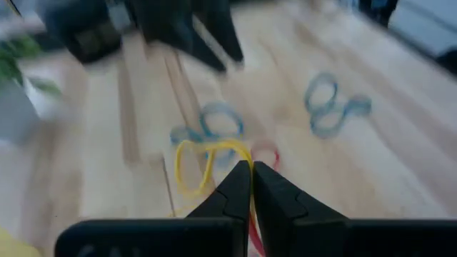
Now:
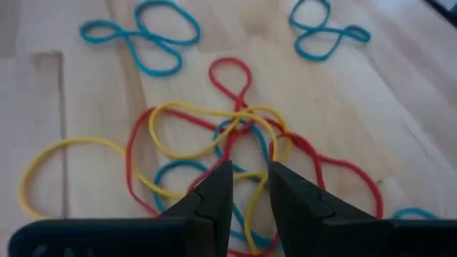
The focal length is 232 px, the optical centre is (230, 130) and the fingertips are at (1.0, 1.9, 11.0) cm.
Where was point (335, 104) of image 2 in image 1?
[344, 168]
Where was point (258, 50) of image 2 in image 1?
[283, 132]
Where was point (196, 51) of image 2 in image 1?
[241, 139]
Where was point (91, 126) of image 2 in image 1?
[186, 201]
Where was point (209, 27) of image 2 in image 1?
[247, 119]
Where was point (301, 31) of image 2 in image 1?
[315, 110]
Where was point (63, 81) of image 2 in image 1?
[167, 176]
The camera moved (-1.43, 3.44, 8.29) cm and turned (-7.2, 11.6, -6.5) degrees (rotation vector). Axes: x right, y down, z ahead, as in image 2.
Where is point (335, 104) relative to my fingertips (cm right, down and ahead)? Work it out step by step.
Same point in image 1: (344, 168)
Lens distortion: small
With the camera's turn undone = (344, 168) rotated by (7.2, -11.6, 6.5) degrees = (286, 146)
Shift in x = 286 - 335 = -49 px
Pixels from centre = 286 - 230 = 56 px
Depth = (focal length * move right - pixels from centre * move ahead) / shift = (232 * (-1.43) - 56 * 8.29) / (-49) = (-331.76 - 464.24) / (-49) = -796 / (-49) = 16.2 cm
Right of the camera = (x - centre x) * depth / focal length = (335 - 230) * 16.2 / 232 = 7.3 cm
Down from the camera = (y - centre y) * depth / focal length = (104 - 130) * 16.2 / 232 = -1.8 cm
From the fingertips = (right, down, depth) - fingertips = (7.3, -1.8, 16.2) - (1.0, 1.9, 11.0) = (6.3, -3.7, 5.2) cm
Would the fingertips close on that exact spot? no
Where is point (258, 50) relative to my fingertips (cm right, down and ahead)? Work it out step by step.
Same point in image 1: (283, 132)
Lens distortion: small
With the camera's turn undone = (283, 132) rotated by (7.2, -11.6, 6.5) degrees = (236, 106)
Shift in y = 106 - 50 = 56 px
Pixels from centre = 106 - 130 = -24 px
Depth = (focal length * move down - pixels from centre * move ahead) / shift = (232 * 3.44 - (-24) * 8.29) / 56 = (798.08 - (-198.96)) / 56 = 997.04 / 56 = 17.8 cm
Right of the camera = (x - centre x) * depth / focal length = (258 - 230) * 17.8 / 232 = 2.1 cm
Down from the camera = (y - centre y) * depth / focal length = (50 - 130) * 17.8 / 232 = -6.1 cm
From the fingertips = (right, down, depth) - fingertips = (2.1, -6.1, 17.8) - (1.0, 1.9, 11.0) = (1.1, -8.0, 6.8) cm
Would the fingertips close on that exact spot? no
